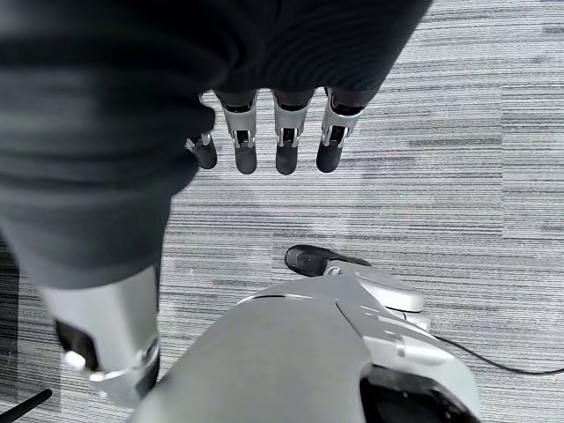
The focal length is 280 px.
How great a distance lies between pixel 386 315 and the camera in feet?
0.520

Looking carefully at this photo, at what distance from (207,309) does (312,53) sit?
0.635 m

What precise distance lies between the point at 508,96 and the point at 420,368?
661mm

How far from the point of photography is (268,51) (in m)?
0.075

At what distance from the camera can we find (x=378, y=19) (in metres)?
0.067

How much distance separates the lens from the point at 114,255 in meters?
0.061

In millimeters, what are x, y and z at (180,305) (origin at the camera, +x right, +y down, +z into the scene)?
(-205, 186, 656)

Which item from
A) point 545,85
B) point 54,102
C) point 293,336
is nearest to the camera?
point 54,102

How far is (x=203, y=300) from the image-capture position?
2.121ft

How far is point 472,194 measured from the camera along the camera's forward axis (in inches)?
21.69

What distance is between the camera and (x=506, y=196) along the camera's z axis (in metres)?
0.541

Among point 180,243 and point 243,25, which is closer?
point 243,25

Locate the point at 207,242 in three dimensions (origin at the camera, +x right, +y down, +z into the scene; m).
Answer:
(-0.140, 0.038, 0.646)

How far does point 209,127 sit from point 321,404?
81mm

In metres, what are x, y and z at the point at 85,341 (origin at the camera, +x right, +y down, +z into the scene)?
(-0.046, 0.029, 0.070)

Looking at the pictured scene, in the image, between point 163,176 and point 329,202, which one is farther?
point 329,202

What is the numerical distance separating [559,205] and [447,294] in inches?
10.55

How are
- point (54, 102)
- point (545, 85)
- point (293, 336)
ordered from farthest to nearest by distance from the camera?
point (545, 85) → point (293, 336) → point (54, 102)

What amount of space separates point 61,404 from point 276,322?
90.7 centimetres

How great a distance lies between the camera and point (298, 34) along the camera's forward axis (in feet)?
0.230

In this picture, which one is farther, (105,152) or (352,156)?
(352,156)

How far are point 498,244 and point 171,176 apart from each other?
2.222 ft

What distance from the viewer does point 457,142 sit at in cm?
55.5
